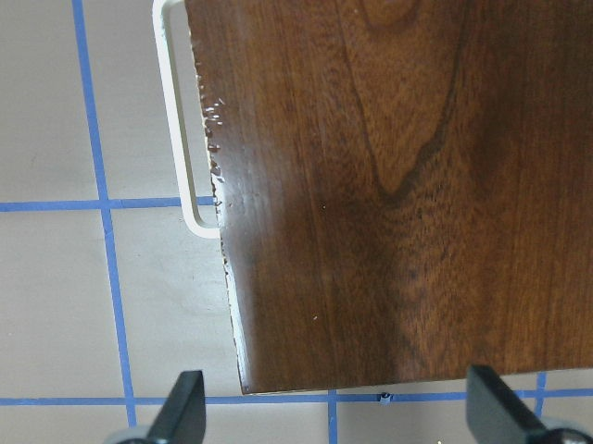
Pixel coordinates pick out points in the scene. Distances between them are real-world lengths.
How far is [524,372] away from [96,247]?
0.42 m

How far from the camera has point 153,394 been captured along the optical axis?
1.651 feet

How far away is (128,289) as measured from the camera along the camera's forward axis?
0.48 m

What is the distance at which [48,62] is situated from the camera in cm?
43.1

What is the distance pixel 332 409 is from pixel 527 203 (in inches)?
14.21

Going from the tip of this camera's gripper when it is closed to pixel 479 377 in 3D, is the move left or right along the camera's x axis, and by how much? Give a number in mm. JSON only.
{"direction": "right", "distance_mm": 44}

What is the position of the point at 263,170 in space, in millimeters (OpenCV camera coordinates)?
(-20, -29, 238)

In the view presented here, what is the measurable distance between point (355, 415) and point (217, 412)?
16.2 cm

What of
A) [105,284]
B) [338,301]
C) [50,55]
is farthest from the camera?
[105,284]

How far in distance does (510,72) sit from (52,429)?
23.63 inches

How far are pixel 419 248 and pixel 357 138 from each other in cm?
7.1

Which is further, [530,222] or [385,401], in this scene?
[385,401]

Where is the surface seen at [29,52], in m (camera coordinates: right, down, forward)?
(-0.271, -0.173, 0.430)

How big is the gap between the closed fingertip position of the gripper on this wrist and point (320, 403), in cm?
37.3

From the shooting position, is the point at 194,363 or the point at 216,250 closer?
the point at 216,250

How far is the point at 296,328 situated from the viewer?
10.00 inches

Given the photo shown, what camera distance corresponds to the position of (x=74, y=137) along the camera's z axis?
445mm

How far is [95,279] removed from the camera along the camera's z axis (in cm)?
47.6

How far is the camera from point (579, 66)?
0.22 meters

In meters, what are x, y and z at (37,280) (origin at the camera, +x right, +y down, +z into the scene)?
(-0.292, 0.064, 0.479)

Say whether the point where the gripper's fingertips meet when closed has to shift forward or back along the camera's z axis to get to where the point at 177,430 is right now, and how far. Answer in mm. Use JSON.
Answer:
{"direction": "back", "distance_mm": 46}

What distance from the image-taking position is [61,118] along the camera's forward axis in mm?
442

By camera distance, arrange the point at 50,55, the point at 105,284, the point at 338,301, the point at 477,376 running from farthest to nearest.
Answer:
the point at 105,284 → the point at 50,55 → the point at 338,301 → the point at 477,376

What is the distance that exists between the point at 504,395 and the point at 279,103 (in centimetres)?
17.2

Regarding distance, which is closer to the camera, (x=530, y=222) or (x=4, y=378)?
(x=530, y=222)

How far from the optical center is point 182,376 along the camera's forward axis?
0.14 m

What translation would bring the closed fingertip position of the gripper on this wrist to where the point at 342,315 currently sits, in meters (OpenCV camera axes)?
(0.013, -0.003, 0.091)
